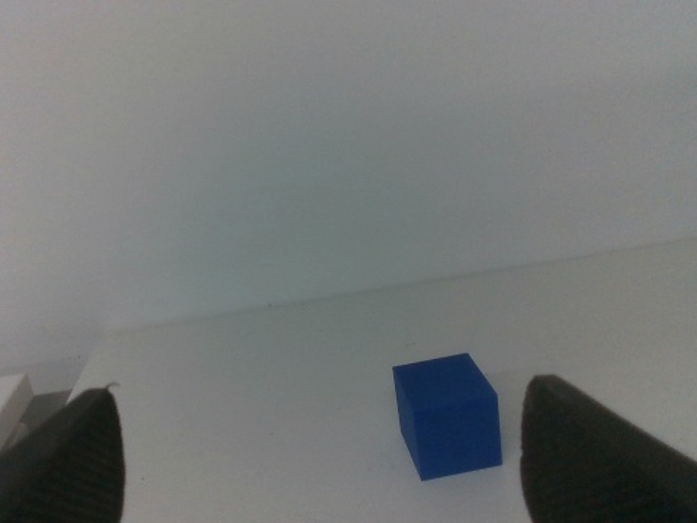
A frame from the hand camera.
Right now, the blue cube at pixel <447, 397> is 10.9 inches from the gripper tips.
